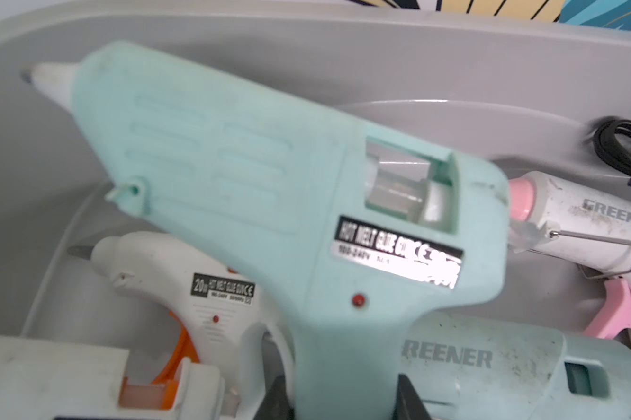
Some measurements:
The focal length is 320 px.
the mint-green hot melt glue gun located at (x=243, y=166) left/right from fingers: Left 1.9cm
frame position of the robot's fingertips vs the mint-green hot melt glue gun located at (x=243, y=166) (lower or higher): Lower
